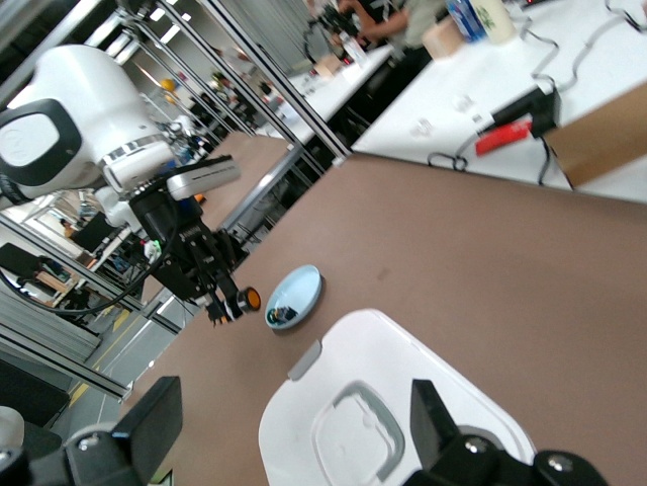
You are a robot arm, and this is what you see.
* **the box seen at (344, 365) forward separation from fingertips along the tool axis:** 31.8 cm.
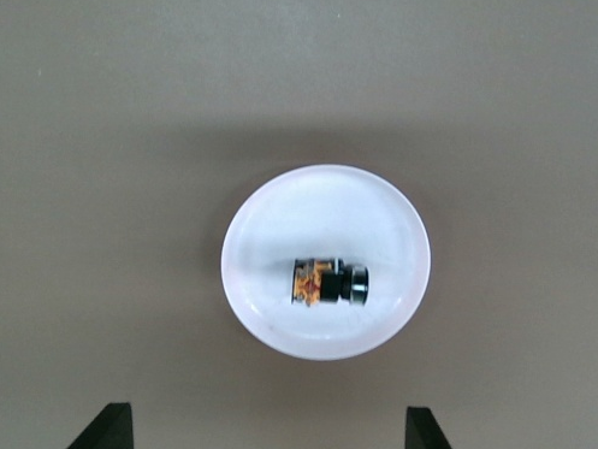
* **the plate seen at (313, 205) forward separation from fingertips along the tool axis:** 25.6 cm.
